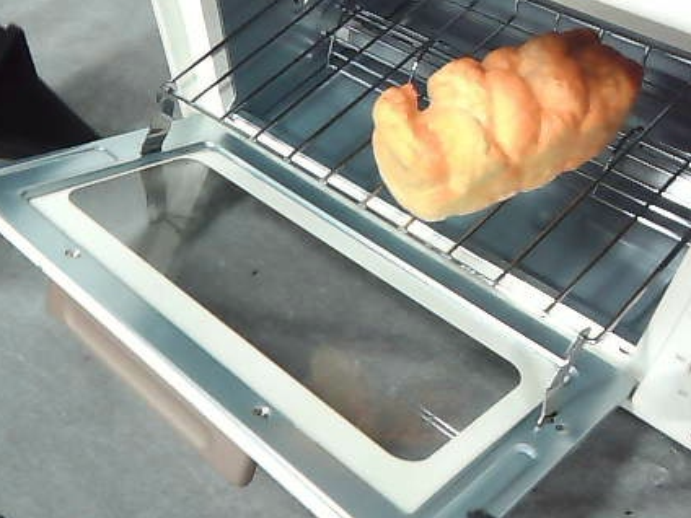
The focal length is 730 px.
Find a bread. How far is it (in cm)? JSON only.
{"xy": [510, 121], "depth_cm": 29.1}
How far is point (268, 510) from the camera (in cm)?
35.3
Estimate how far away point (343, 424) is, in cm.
26.8
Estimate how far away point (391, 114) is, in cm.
30.5
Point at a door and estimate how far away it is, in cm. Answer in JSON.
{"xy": [242, 347], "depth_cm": 28.9}
